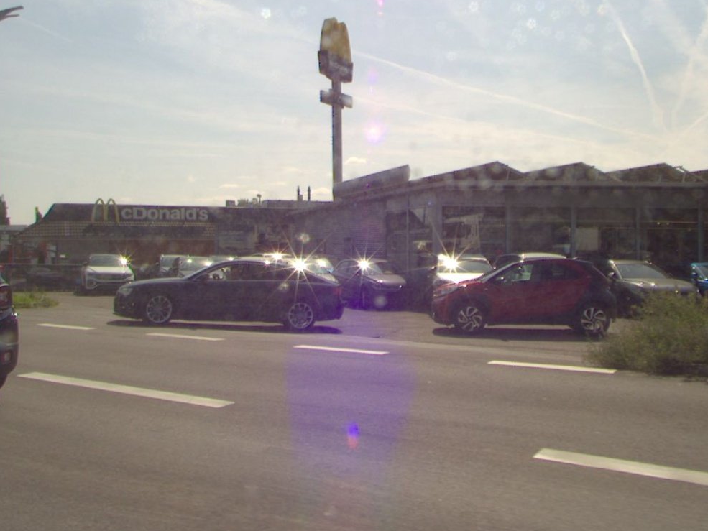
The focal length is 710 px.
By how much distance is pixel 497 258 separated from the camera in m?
21.5

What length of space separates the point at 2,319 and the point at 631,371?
659 cm

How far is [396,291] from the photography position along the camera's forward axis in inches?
815

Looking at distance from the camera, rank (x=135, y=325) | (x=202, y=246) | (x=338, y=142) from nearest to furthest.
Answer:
(x=135, y=325)
(x=338, y=142)
(x=202, y=246)

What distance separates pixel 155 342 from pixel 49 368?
7.19 feet

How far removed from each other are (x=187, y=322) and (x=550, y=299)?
767 centimetres

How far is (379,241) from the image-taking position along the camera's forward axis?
26014 millimetres

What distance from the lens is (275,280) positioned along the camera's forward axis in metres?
14.3

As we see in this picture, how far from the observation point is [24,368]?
6.54m

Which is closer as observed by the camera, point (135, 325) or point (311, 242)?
point (135, 325)

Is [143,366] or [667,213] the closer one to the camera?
[143,366]

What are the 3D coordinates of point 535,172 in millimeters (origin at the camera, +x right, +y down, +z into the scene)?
(6543, -3234, 25218)

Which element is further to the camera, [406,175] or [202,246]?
[202,246]

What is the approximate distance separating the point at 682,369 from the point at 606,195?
54.5ft

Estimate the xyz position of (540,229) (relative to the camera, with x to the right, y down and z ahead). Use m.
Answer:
(6.12, -1.15, 23.12)

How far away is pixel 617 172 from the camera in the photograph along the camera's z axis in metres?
25.4

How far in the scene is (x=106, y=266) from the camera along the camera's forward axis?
89.4 ft

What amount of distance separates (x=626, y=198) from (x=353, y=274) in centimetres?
955

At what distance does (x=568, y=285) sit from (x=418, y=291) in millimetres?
7478

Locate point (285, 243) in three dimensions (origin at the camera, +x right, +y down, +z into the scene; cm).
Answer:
(-334, -107, 3468)

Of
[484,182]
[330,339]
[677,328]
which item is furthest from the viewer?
[484,182]

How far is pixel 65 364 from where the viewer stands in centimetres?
877

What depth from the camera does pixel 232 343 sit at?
413 inches
